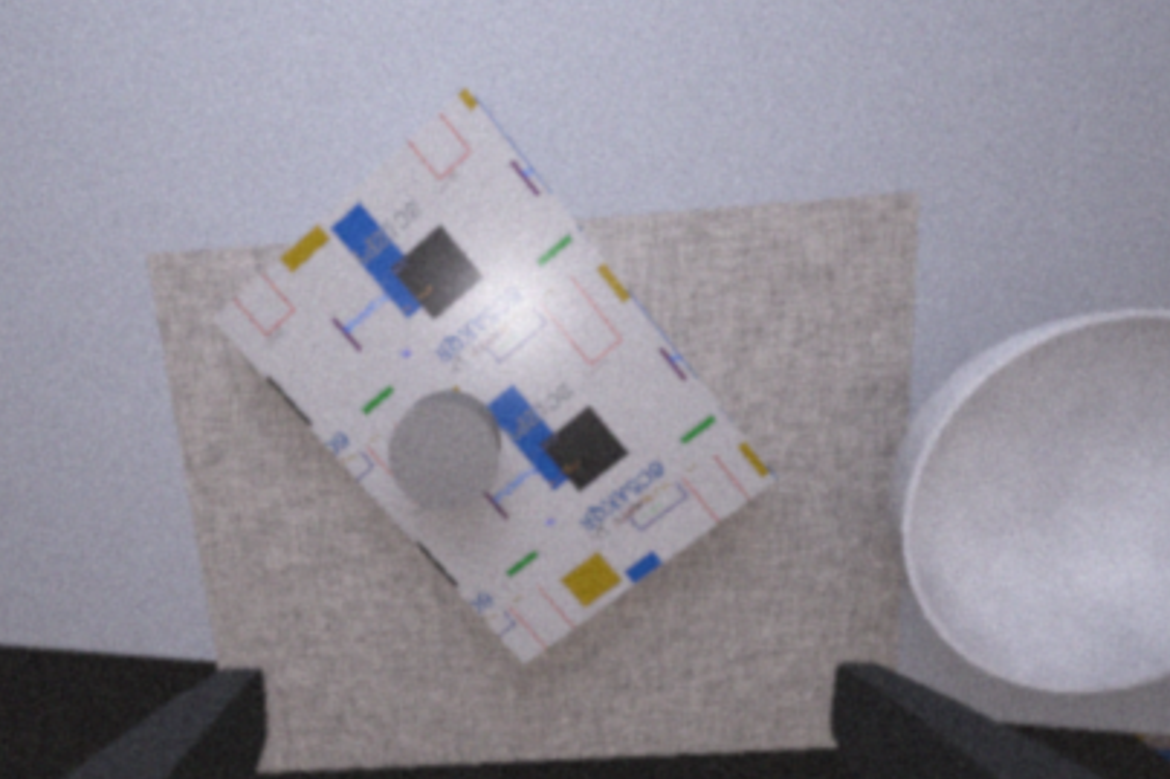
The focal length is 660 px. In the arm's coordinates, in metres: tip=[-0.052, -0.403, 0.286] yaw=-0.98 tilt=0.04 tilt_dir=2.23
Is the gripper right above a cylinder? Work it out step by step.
Cylinder: at (444, 450)
Going straight down, the gripper lands at: (527, 414)
Error right in the image ≈ -0.038 m
Error up in the image ≈ -0.010 m
Image right, in the arm's axes = (cos(yaw), sin(yaw)) = (cos(-0.98), sin(-0.98)) = (0.557, -0.830)
Image up, in the arm's axes = (-sin(yaw), cos(yaw)) = (0.830, 0.557)
Move = error right × image right + error up × image up = -0.038 × (0.557, -0.830) + (-0.010) × (0.830, 0.557) = (-0.029, 0.026) m
New position = tip + move = (-0.052, -0.403) + (-0.029, 0.026) = (-0.081, -0.377) m
Length of the move = √((-0.029)² + 0.026²) = 0.039 m
Lined up (within 0.02 m)? 0.039 ≥ 0.02, so no
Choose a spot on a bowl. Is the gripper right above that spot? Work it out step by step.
Bowl: at (1078, 502)
Going straight down, the gripper lands at: (527, 414)
Error right in the image ≈ 0.290 m
Error up in the image ≈ -0.052 m
Image right, in the arm's axes = (cos(yaw), sin(yaw)) = (cos(-0.98), sin(-0.98)) = (0.557, -0.830)
Image up, in the arm's axes = (-sin(yaw), cos(yaw)) = (0.830, 0.557)
Move = error right × image right + error up × image up = 0.290 × (0.557, -0.830) + (-0.052) × (0.830, 0.557) = (0.118, -0.270) m
New position = tip + move = (-0.052, -0.403) + (0.118, -0.270) = (0.066, -0.673) m
Length of the move = √(0.118² + (-0.270)²) = 0.295 m
Lined up (within 0.02 m)? 0.295 ≥ 0.02, so no
